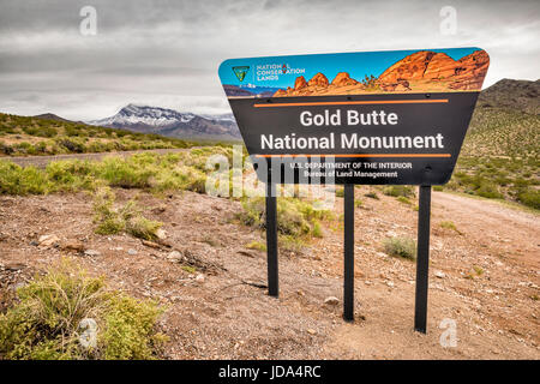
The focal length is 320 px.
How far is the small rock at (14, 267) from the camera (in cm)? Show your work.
Edges: (4, 268), (25, 266)
True size ≈ 21.9 cm
Size in the image = √((25 − 4)² + (268 − 266)²) = 21 px
Depth = focal length × true size ÷ size in the image = 320 × 21.9 ÷ 21 = 333.7 cm
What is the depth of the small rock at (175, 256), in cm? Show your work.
Edges: (166, 257), (182, 257)
True size ≈ 23.1 cm
Size in the image = 182 − 166 = 16 px
Depth = focal length × true size ÷ size in the image = 320 × 23.1 ÷ 16 = 462.0 cm
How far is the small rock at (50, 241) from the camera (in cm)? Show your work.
Edges: (38, 241), (60, 239)
True size ≈ 29.7 cm
Size in the image = √((60 − 38)² + (241 − 239)²) = 22 px
Depth = focal length × true size ÷ size in the image = 320 × 29.7 ÷ 22 = 432.0 cm
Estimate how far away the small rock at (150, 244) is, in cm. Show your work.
Edges: (141, 241), (161, 247)
True size ≈ 31.4 cm
Size in the image = √((161 − 141)² + (247 − 241)²) = 21 px
Depth = focal length × true size ÷ size in the image = 320 × 31.4 ÷ 21 = 478.5 cm
